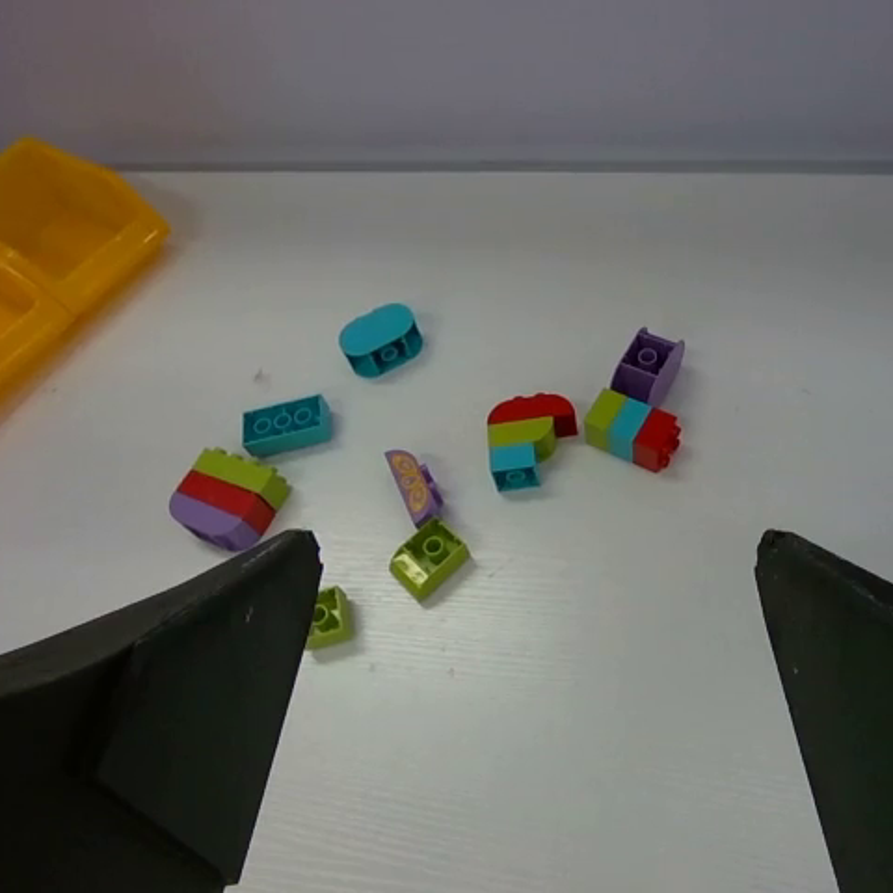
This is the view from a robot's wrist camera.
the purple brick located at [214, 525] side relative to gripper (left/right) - Left
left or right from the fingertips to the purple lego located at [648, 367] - Right
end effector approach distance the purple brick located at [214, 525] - 8.1 in
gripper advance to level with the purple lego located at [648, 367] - 11.9 in
